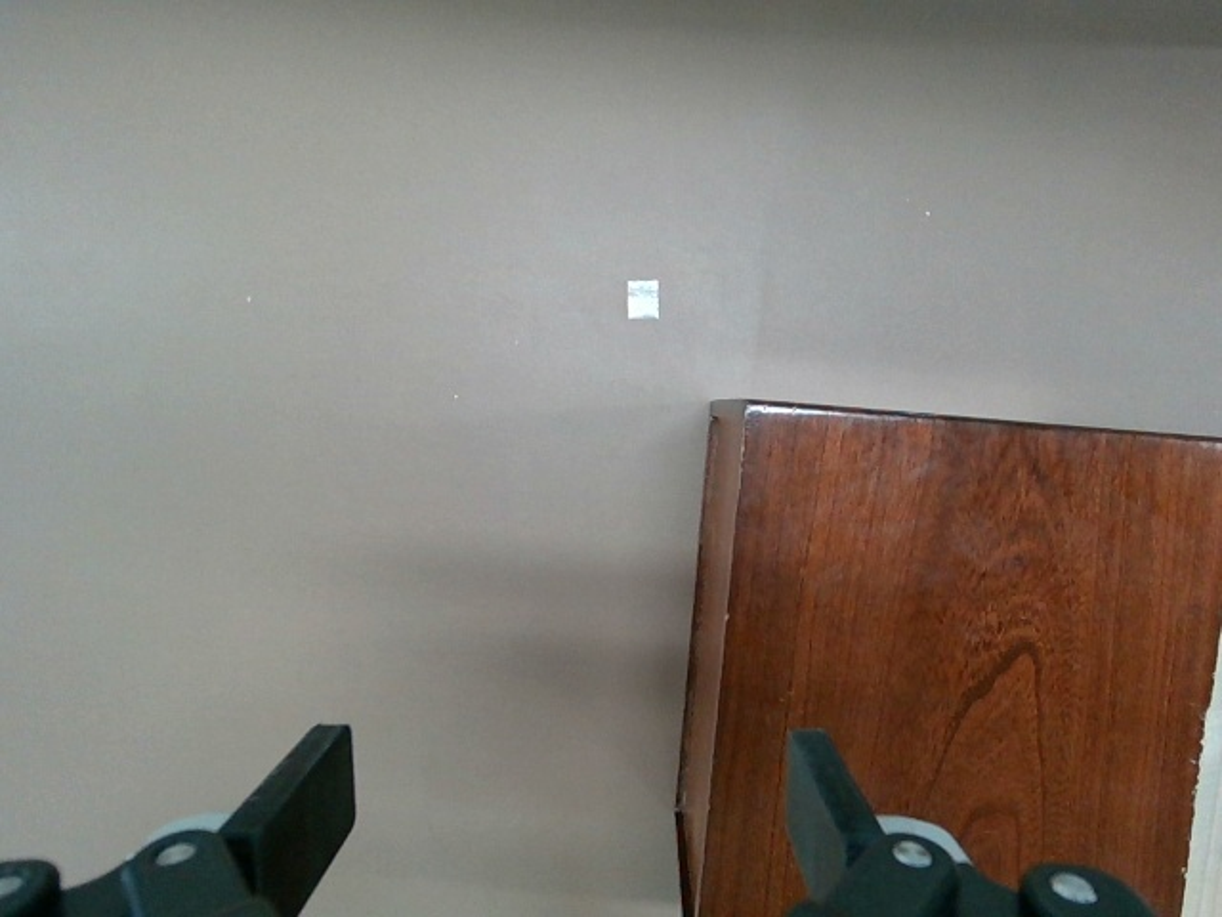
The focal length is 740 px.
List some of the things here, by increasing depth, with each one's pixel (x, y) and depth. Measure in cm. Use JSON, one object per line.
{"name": "brown wooden cabinet", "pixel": [1007, 633], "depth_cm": 38.3}
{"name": "small white sticker", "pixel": [642, 297], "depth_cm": 57.8}

